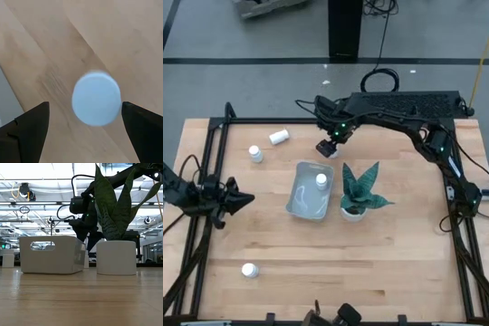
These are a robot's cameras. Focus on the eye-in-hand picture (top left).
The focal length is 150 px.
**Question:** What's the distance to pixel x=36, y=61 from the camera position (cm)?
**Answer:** 18 cm.

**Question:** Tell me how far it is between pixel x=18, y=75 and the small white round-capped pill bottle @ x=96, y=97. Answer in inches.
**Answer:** 5 in.

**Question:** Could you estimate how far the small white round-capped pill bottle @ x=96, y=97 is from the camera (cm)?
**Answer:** 12 cm.

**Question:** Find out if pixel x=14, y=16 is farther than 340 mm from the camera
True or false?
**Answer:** False.

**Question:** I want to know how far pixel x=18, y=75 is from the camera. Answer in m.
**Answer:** 0.18 m.

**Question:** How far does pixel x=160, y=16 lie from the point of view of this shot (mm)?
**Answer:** 157 mm.

